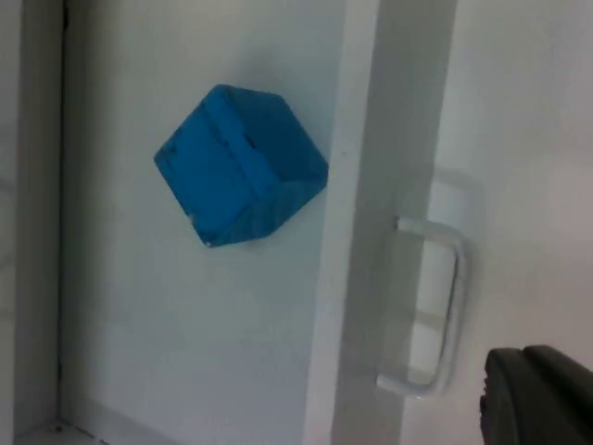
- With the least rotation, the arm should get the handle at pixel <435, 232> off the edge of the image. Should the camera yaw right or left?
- left
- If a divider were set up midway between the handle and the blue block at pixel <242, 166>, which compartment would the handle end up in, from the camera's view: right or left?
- right
